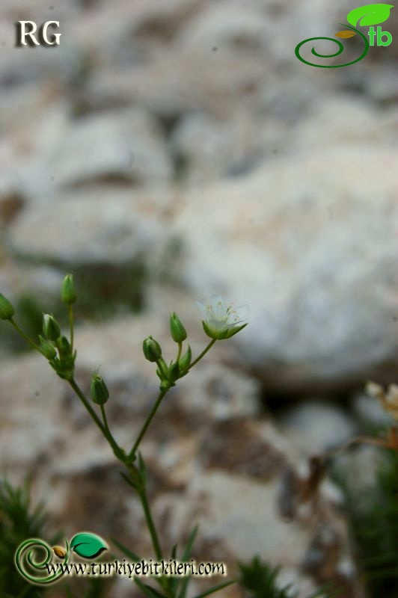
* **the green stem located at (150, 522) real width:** 0.001 meters
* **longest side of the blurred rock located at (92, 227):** 0.063 meters
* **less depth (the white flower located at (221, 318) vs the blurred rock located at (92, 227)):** the white flower
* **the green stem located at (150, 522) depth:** 0.176 meters
